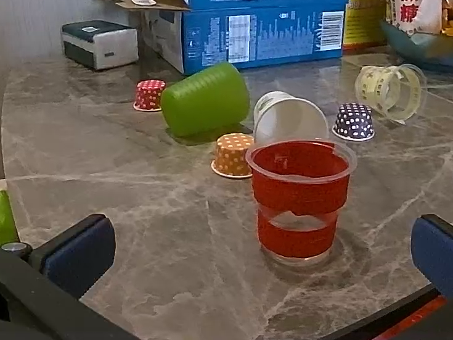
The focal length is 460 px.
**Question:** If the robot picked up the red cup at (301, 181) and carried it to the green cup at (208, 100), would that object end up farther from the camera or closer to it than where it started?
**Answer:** farther

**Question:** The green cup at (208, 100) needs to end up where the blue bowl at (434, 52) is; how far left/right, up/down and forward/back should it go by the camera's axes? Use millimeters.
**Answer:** 341 to the right, 86 up, 232 forward

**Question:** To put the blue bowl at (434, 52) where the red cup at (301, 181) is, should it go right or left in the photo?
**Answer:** left

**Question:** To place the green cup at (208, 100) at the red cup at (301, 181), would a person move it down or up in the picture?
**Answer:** down

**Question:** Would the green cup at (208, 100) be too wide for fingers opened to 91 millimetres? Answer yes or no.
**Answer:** No.

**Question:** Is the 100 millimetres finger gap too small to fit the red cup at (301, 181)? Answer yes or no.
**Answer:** No.

